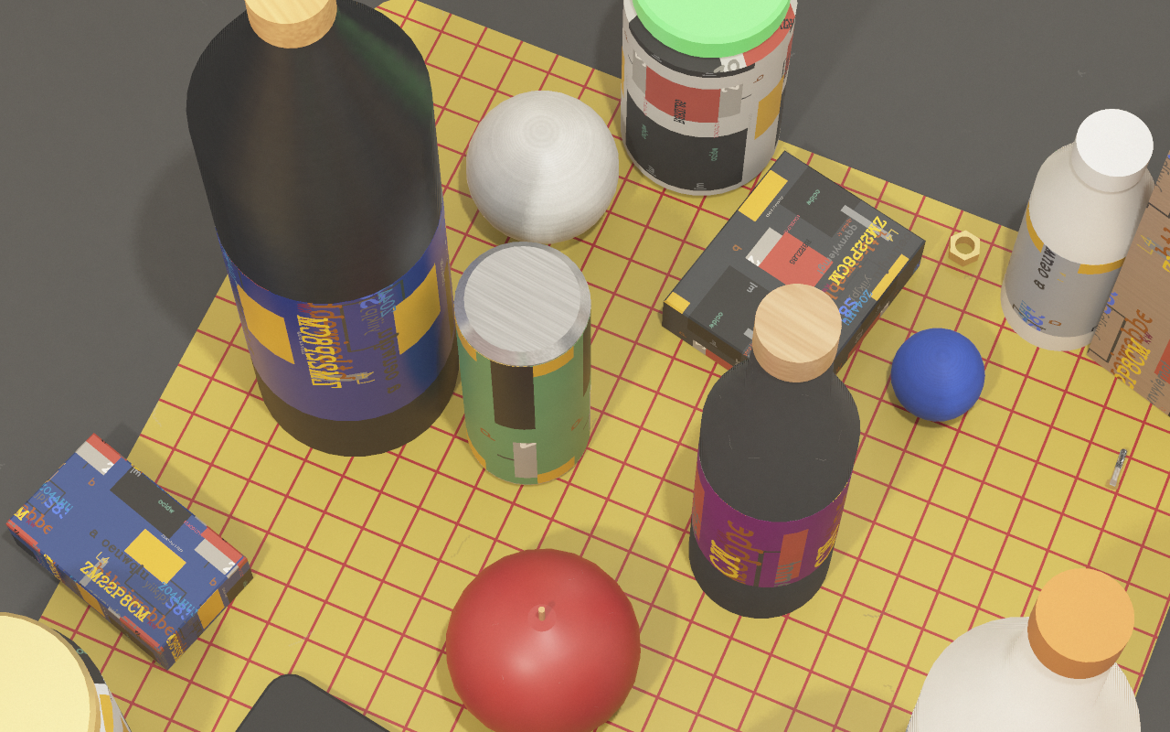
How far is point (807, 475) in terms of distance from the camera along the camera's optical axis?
1.02 metres

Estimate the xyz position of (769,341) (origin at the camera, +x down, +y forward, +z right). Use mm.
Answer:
(-8, 954, 63)

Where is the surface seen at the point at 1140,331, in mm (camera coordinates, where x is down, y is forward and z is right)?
(-14, 1154, 231)

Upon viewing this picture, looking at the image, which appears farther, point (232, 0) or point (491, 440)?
point (232, 0)

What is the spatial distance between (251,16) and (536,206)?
0.28m

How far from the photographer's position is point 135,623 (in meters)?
1.13

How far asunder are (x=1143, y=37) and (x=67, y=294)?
19.73 inches

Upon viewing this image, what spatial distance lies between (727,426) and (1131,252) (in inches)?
7.89

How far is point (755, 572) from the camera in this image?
3.626ft

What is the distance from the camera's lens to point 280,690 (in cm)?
113.6

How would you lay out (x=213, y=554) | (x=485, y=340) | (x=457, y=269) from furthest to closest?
(x=457, y=269)
(x=213, y=554)
(x=485, y=340)

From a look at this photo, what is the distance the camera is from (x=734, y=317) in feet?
3.88

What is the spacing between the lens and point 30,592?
1164 millimetres

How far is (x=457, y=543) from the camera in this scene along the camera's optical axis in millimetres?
1170

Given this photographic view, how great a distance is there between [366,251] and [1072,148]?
28.7cm

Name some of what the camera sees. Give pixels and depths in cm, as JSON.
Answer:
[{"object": "can", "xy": [525, 360], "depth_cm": 106.0}, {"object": "bottle", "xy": [774, 461], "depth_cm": 101.5}]

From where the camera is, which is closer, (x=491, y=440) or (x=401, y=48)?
(x=401, y=48)

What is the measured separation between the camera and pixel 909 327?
1.21 m
